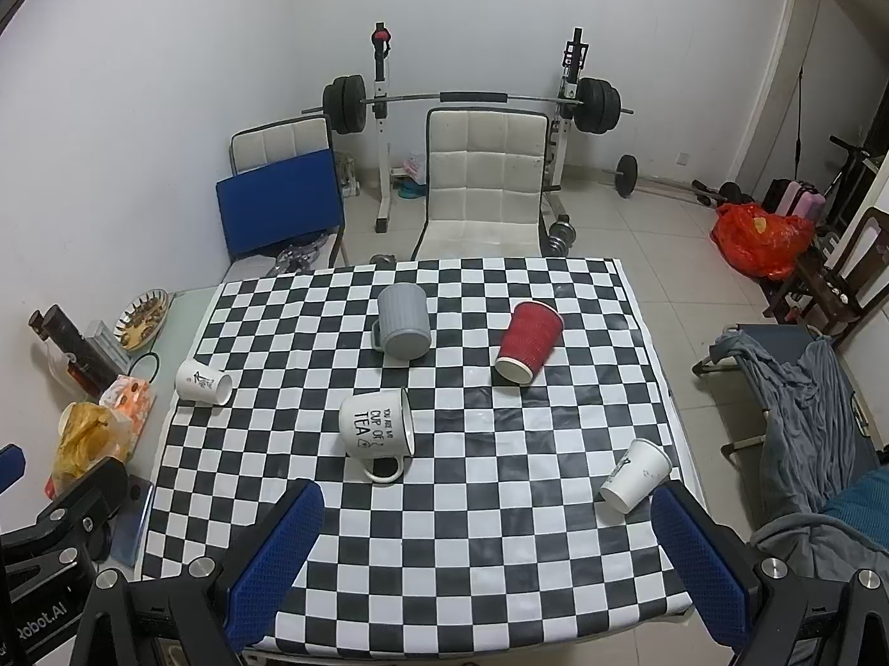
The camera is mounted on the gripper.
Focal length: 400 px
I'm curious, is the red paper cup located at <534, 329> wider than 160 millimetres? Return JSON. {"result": false}
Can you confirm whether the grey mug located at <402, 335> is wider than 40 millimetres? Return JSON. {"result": true}
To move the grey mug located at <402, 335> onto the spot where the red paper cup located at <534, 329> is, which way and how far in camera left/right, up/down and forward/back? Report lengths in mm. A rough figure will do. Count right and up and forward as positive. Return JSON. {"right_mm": 203, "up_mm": 9, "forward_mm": 9}
